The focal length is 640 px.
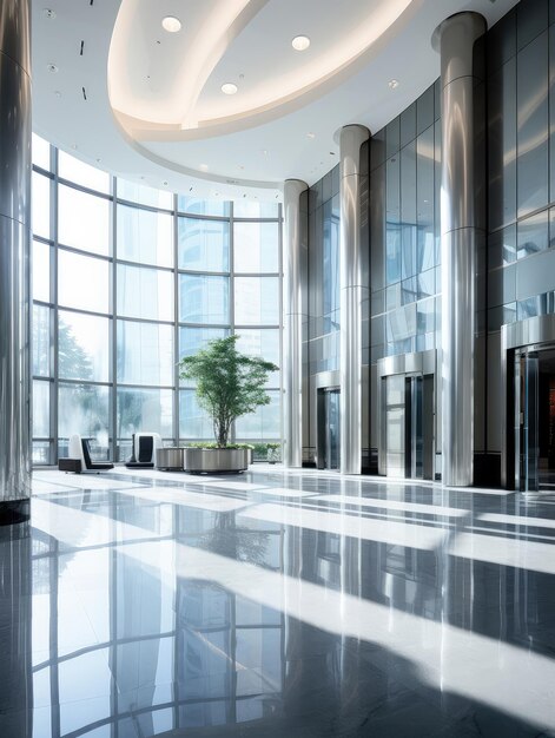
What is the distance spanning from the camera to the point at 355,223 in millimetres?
17234

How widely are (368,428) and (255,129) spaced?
28.9 feet

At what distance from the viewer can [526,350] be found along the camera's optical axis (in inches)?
445

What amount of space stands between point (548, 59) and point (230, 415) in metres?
11.0

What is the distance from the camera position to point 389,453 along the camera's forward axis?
1606 centimetres

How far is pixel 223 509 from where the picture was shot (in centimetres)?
874

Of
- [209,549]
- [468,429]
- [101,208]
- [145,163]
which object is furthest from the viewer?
[101,208]

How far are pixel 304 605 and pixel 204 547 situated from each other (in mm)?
2114

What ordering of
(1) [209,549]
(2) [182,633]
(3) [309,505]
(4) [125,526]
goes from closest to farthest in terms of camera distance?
(2) [182,633], (1) [209,549], (4) [125,526], (3) [309,505]

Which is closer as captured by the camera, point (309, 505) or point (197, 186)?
point (309, 505)

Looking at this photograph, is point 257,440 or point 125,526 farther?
point 257,440

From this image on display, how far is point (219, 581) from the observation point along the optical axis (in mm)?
4414

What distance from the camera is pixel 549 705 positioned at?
243cm

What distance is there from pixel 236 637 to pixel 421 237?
520 inches

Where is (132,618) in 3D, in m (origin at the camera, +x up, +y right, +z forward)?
(-1.39, -0.81, 3.55)

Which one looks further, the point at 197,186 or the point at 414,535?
the point at 197,186

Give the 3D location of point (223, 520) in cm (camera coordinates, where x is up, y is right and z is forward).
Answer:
(-182, -65, 762)

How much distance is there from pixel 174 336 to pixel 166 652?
2223 cm

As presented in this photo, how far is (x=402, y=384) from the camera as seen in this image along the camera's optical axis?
1566 centimetres

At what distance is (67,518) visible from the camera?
795 cm

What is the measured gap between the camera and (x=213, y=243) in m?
25.8

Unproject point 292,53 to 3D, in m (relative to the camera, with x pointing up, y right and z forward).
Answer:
(7.60, 0.37, 15.33)

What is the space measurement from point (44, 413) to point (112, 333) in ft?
13.3
